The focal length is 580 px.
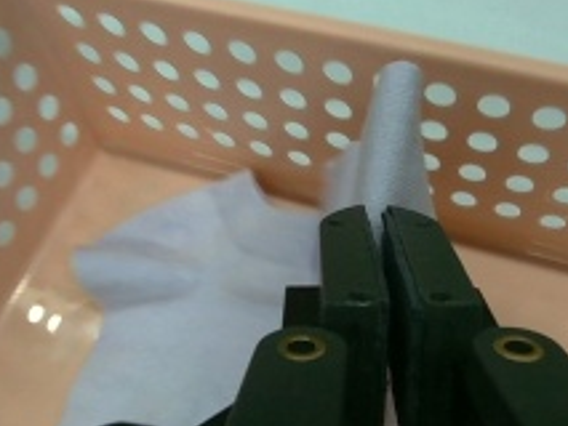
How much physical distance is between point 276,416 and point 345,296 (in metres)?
0.02

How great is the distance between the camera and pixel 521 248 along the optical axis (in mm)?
202

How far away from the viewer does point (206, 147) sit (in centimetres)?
22.5

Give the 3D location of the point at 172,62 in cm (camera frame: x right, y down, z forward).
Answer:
(-3.6, -4.9, 19.1)

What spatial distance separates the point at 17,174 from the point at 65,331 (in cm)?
5.8

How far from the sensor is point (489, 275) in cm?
20.1

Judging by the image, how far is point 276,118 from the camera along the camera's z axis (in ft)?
0.64

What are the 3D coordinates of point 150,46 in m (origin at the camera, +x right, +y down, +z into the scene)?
(-0.042, -0.053, 0.188)

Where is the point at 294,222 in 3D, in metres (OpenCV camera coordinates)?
(0.004, 0.003, 0.209)

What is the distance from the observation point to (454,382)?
77 millimetres

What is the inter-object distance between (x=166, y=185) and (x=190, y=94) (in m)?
0.05

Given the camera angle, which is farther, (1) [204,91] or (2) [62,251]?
(2) [62,251]

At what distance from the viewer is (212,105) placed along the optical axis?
202 mm

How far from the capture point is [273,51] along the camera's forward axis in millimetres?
170

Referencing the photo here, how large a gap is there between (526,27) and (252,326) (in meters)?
0.19

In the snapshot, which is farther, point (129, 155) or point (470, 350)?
point (129, 155)

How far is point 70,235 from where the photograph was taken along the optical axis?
228mm

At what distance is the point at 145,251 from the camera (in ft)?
0.69

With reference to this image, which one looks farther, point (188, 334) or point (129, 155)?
point (129, 155)

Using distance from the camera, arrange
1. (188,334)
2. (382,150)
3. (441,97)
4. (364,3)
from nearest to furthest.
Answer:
(382,150)
(441,97)
(188,334)
(364,3)

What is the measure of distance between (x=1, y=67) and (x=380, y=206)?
0.455 ft

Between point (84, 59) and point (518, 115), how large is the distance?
0.14 metres

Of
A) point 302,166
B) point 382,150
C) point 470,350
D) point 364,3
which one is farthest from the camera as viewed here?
point 364,3
